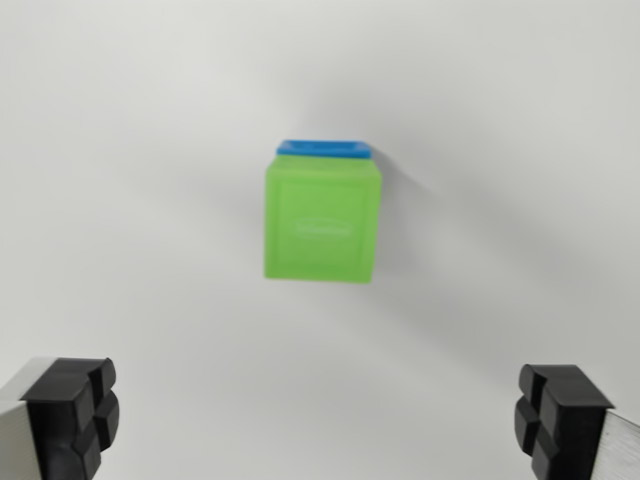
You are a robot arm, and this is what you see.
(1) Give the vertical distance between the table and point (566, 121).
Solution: It's 0.000 m up.
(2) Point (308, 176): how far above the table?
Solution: It's 0.105 m up.
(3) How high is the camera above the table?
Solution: It's 0.337 m up.
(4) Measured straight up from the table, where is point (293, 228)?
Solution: It's 0.106 m up.
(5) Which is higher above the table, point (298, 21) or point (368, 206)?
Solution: Point (368, 206) is higher.
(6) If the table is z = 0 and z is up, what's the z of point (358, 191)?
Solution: Its height is 0.106 m.
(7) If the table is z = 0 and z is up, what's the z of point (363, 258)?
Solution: It's 0.106 m up.
